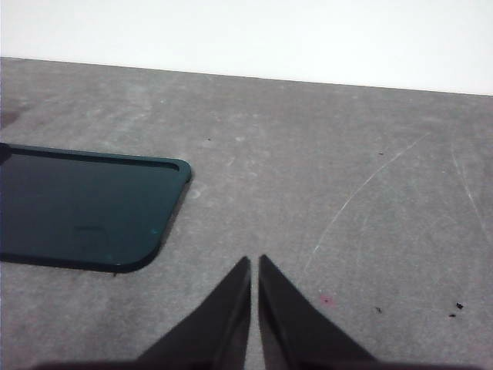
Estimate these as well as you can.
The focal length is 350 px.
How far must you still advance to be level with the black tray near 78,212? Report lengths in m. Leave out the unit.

0.180

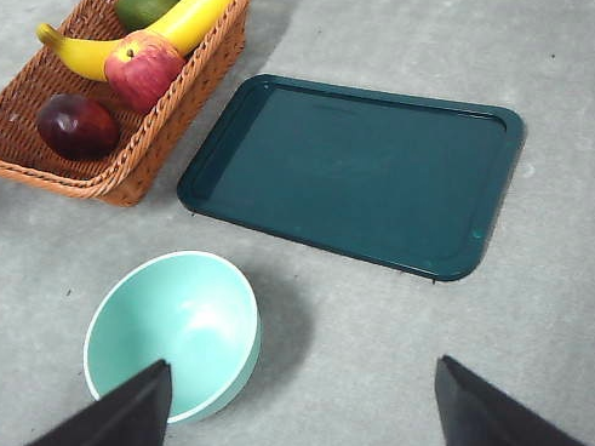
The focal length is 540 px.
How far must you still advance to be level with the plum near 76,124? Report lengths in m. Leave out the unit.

0.388

